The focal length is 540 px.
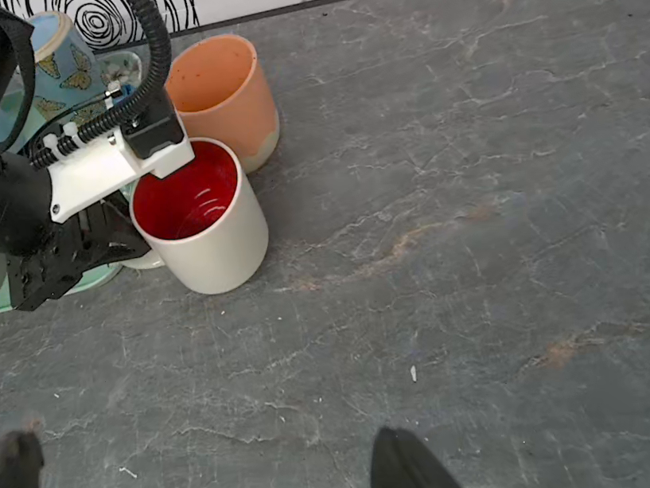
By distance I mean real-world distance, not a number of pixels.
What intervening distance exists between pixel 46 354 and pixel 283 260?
21.8cm

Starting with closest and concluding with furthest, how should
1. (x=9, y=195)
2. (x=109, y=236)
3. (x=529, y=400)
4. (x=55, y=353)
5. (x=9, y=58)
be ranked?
(x=9, y=58)
(x=9, y=195)
(x=109, y=236)
(x=529, y=400)
(x=55, y=353)

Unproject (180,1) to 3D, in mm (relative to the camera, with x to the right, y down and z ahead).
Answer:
(-184, -290, 631)

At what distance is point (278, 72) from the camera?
0.547m

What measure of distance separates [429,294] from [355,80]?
0.708 feet

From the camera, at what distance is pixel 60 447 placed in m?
0.400

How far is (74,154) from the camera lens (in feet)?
0.925

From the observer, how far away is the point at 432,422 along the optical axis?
368mm

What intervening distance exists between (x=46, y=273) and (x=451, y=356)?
10.20 inches

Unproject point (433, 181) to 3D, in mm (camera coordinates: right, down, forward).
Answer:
(81, -49, 447)

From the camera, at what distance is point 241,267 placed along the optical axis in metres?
0.405

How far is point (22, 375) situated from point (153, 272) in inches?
5.38

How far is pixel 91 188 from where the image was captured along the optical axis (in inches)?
11.45

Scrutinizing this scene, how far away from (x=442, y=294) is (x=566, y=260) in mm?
80

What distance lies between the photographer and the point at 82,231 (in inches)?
11.65

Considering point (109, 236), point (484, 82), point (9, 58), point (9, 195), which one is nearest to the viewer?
point (9, 58)

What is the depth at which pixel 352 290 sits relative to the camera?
41.6 centimetres

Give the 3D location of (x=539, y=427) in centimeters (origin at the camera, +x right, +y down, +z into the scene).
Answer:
(11.5, 9.2, 35.8)

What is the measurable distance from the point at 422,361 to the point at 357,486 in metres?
0.083

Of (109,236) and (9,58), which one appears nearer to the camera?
(9,58)

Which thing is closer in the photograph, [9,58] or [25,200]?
[9,58]

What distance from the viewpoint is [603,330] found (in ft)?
1.235

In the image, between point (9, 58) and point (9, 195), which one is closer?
point (9, 58)
